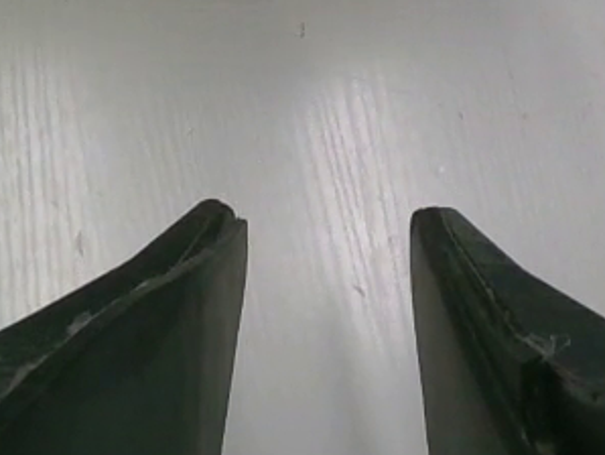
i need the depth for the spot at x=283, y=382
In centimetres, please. It's roughly 30.7 centimetres from the lens.
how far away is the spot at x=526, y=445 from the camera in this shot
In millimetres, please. The spot at x=526, y=445 sits about 70 millimetres away.
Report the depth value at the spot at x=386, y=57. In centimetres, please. Around 32.0 centimetres.
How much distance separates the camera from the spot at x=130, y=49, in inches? 12.7 inches.
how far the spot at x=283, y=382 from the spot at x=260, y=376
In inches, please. Roughly 0.3 inches in a straight line.
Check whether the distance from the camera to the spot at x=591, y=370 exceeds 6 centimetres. yes
